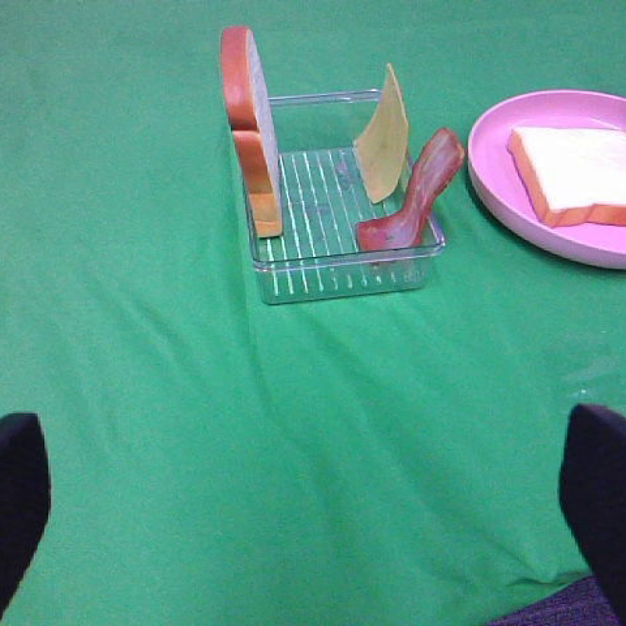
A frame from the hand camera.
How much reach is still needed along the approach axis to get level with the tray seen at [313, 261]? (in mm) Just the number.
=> 313
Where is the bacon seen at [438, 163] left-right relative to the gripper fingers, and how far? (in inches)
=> right 3.9
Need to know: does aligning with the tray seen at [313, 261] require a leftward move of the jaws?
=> No.
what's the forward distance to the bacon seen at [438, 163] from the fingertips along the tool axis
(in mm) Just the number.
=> 347
